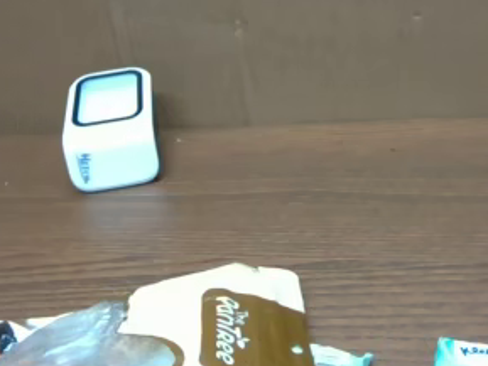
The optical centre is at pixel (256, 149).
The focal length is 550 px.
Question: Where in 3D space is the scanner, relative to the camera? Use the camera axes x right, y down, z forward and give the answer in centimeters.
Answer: (-14.3, -2.0, 53.5)

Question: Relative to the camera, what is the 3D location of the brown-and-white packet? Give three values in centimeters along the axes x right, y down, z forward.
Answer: (-1.5, 10.3, 27.5)

